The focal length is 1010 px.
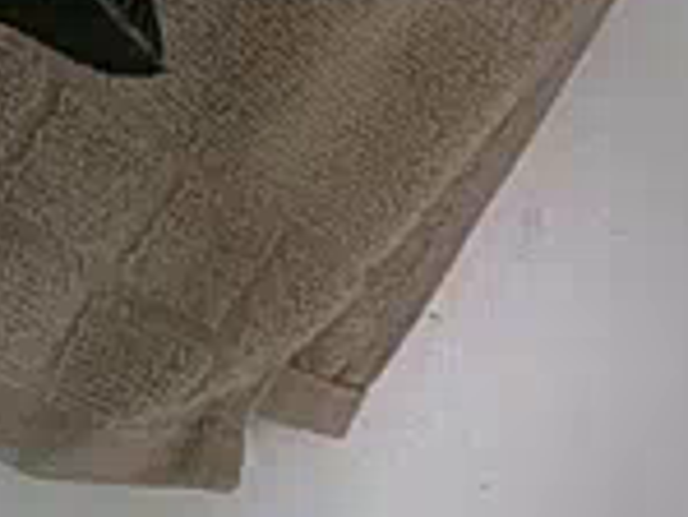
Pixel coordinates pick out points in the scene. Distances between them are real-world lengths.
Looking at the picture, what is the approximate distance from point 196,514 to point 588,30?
16.2 cm

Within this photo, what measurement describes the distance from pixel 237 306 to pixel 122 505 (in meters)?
0.071

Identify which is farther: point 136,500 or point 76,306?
point 136,500

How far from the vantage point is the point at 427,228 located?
25.2 centimetres

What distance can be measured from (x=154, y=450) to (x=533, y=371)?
0.113 m

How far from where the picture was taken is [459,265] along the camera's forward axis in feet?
0.896

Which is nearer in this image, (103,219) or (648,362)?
(103,219)

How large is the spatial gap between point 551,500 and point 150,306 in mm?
152

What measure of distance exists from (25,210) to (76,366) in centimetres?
3.5

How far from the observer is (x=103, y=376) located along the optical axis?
9.10 inches

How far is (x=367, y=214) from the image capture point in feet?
0.774

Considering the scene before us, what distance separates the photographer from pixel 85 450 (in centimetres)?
23.3

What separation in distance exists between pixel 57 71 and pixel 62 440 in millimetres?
78

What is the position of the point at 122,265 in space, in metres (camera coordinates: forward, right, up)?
(0.233, -0.046, -0.002)

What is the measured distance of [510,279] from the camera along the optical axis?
27.9 cm

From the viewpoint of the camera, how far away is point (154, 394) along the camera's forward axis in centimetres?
23.0

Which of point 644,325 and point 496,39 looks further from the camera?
point 644,325

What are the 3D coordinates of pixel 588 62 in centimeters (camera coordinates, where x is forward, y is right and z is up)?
(26.2, 6.5, 5.2)

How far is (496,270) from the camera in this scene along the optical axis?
27.7 centimetres

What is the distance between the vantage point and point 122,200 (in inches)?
9.13

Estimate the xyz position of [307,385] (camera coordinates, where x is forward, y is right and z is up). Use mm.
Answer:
(258, -8, -32)
